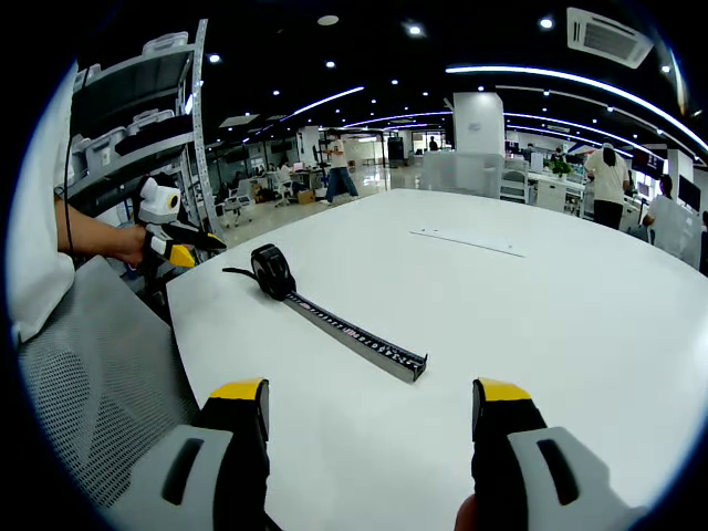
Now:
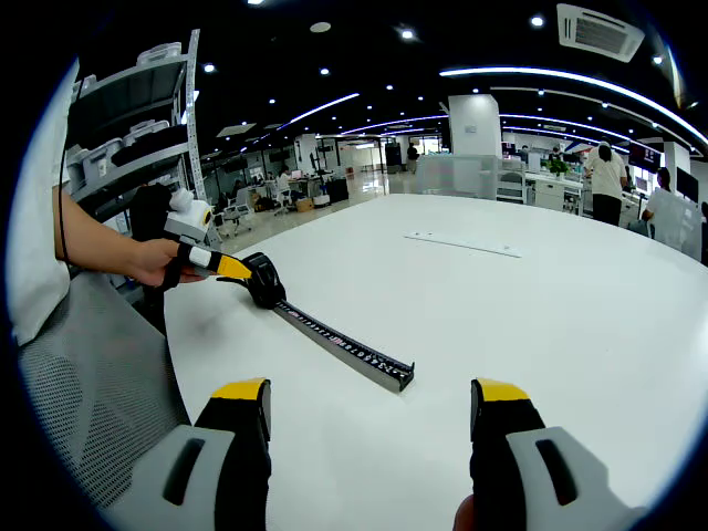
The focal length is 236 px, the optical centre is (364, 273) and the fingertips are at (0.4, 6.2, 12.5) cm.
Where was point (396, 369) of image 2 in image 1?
[410, 360]
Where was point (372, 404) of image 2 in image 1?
[381, 396]
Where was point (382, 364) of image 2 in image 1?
[395, 355]
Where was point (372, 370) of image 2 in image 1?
[385, 360]
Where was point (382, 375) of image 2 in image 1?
[395, 366]
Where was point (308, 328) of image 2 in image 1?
[320, 319]
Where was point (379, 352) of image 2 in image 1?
[393, 344]
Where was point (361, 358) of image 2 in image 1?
[375, 350]
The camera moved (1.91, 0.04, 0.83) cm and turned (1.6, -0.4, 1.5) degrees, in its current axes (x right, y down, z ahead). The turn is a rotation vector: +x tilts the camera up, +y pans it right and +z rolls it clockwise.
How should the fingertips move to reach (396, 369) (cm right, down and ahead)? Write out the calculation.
Same point in image 1: (410, 360)
Lens distortion: small
With the camera's turn undone = (410, 360) rotated by (-1.6, 0.4, -1.5) degrees = (415, 366)
Shift in x = 415 - 396 = 19 px
Pixels from centre = 415 - 364 = 51 px
Depth = (focal length * move right - pixels from centre * move ahead) / shift = (236 * 1.91 - 51 * 0.83) / 19 = (450.76 - 42.33) / 19 = 408.43 / 19 = 21.5 cm
Right of the camera ≈ 3.1 cm
Down from the camera ≈ 9.4 cm
Offset = (right, down, depth) - fingertips = (3.1, 9.4, 21.5) - (0.4, 6.2, 12.5) = (2.7, 3.2, 9.0) cm
If I closed now, would that point be between the fingertips? no
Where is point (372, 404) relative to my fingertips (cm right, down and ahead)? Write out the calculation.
Same point in image 1: (381, 396)
Lens distortion: too large to triangulate
Estimated depth ≈ 20.2 cm
Right of the camera ≈ 0.7 cm
Down from the camera ≈ 12.6 cm
Offset = (right, down, depth) - fingertips = (0.7, 12.6, 20.2) - (0.4, 6.2, 12.5) = (0.3, 6.4, 7.7) cm
If I closed now, would that point be between the fingertips? no
